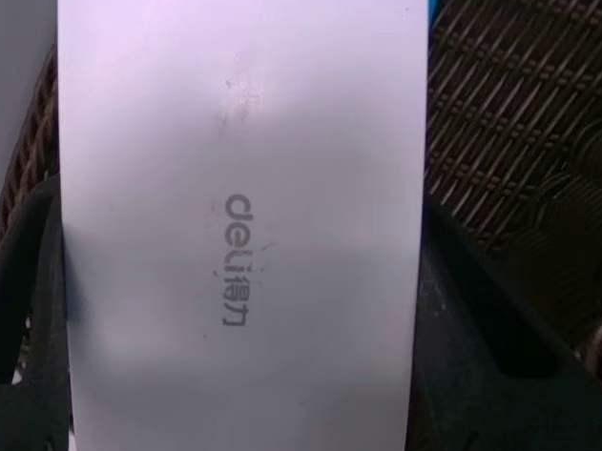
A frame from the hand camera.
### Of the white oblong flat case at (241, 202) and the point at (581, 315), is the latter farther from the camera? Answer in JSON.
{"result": true}

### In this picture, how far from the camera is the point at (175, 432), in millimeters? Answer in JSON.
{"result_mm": 117}

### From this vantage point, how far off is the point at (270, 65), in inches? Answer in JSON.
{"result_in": 4.2}

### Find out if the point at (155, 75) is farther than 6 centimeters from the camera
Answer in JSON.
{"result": true}

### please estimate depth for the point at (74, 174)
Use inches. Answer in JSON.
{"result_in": 4.2}

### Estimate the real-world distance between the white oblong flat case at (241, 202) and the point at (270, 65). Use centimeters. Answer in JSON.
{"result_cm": 2.4}

